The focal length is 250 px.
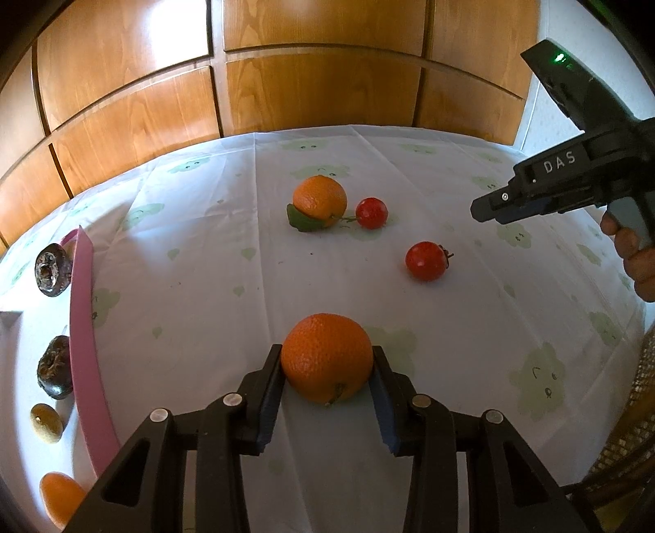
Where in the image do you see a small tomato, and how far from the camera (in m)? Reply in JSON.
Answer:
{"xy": [371, 212], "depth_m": 0.186}

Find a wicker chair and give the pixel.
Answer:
(631, 431)

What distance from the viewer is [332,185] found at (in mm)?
178

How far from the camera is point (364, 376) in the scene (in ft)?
0.319

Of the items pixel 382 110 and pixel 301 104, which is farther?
pixel 382 110

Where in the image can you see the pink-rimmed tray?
(84, 328)

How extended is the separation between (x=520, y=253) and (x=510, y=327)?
0.104 m

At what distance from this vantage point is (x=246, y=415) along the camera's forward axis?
6.9cm

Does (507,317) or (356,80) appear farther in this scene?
(356,80)

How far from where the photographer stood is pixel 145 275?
0.157 meters

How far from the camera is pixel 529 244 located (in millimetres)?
204

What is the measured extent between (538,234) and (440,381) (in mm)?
249

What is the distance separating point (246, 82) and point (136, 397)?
0.447 m

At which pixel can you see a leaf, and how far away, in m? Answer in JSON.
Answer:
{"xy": [303, 219], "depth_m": 0.181}

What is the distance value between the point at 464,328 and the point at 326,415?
0.326 feet

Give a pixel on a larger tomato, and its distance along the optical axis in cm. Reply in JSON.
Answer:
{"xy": [427, 260], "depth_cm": 15.2}

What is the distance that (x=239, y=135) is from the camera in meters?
0.351

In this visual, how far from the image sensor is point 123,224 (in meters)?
0.201

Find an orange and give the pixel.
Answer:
[62, 498]

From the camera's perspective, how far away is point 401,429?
0.063m

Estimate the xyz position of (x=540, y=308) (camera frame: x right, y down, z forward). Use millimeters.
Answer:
(176, 19, 149)

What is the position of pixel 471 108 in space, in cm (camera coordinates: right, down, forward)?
(34.4, -41.6, 40.5)

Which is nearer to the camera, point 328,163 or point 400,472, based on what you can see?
point 400,472
